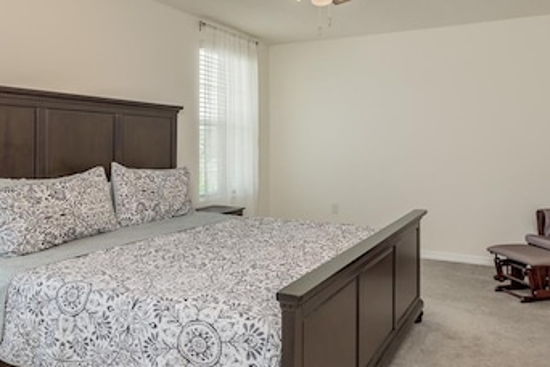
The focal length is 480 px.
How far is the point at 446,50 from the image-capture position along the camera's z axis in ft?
16.6

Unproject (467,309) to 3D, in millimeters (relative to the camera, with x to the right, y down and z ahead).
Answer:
(1444, 935, 3729)

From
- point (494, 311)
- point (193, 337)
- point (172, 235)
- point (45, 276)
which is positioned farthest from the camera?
point (494, 311)

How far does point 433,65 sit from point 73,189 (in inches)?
153

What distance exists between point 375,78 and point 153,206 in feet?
10.2

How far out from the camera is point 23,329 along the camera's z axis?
225 cm

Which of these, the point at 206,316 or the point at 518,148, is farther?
the point at 518,148

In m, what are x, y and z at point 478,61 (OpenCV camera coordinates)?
(2.11, -1.27, 4.94)

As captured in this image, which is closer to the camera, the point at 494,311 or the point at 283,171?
the point at 494,311

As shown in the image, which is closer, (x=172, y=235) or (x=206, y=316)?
(x=206, y=316)

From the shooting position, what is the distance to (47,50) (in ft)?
11.0

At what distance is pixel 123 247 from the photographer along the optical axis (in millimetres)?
2731

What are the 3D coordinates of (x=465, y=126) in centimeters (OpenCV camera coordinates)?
(201, -61, 508)

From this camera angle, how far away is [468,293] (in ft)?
13.5

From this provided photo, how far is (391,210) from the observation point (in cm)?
554

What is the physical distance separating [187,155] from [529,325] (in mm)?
3164

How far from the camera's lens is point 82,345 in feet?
6.79

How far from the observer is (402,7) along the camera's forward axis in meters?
4.31

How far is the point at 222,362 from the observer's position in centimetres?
173

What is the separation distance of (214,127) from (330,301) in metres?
3.33

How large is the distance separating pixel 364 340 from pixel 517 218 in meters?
3.26

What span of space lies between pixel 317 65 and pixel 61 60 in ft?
10.4

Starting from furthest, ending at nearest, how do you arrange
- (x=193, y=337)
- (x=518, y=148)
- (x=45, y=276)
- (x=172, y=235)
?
1. (x=518, y=148)
2. (x=172, y=235)
3. (x=45, y=276)
4. (x=193, y=337)
